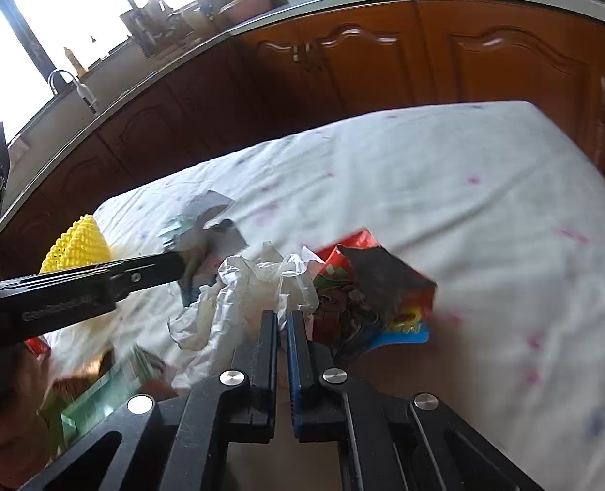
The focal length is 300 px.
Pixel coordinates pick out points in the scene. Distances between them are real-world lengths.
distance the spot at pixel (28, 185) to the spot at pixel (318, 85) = 125.4 cm
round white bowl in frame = False
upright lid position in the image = No upright lid in view
